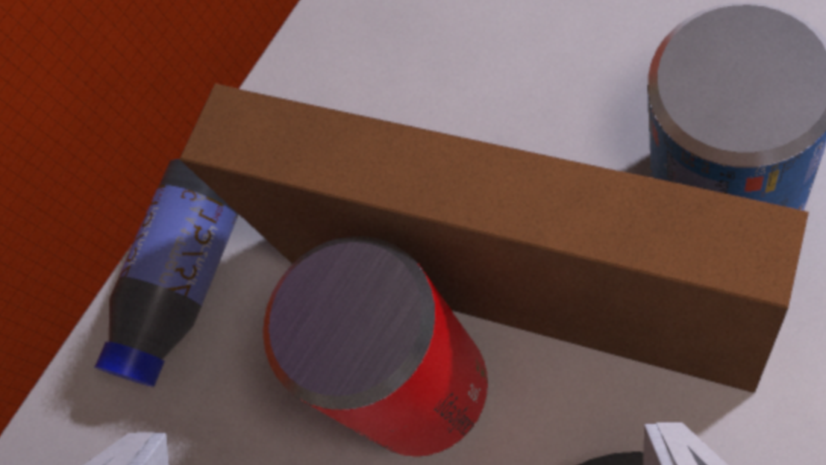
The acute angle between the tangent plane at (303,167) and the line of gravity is 90°.
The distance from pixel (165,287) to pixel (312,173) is 144 millimeters.
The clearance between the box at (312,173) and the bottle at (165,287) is 35 millimeters.
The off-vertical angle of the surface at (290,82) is 90°.
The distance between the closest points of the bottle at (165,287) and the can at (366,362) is 85 millimeters.
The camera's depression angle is 64°.
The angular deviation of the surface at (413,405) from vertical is 0°.
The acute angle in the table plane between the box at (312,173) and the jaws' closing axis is 19°.
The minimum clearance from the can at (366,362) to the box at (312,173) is 7 millimeters.
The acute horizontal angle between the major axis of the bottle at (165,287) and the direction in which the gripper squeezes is 72°.
